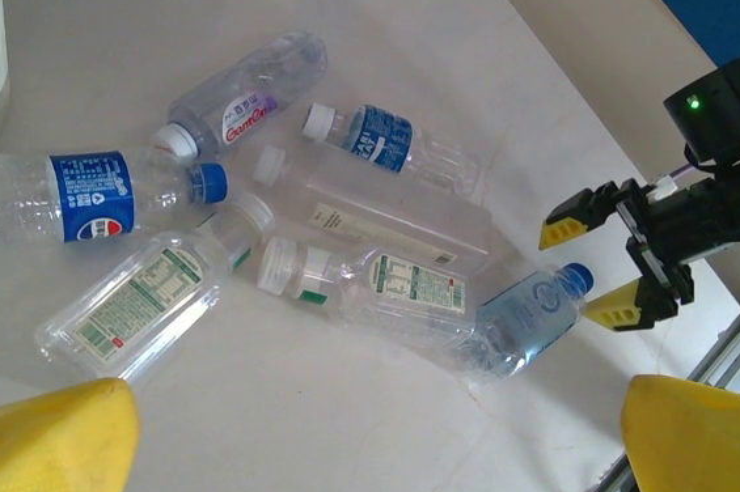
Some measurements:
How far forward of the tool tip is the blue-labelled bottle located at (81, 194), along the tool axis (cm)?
Looks like 21.6 centimeters.
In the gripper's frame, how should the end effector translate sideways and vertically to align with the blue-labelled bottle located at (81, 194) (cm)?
Move the gripper 17.9 centimeters left and 5.3 centimeters down.
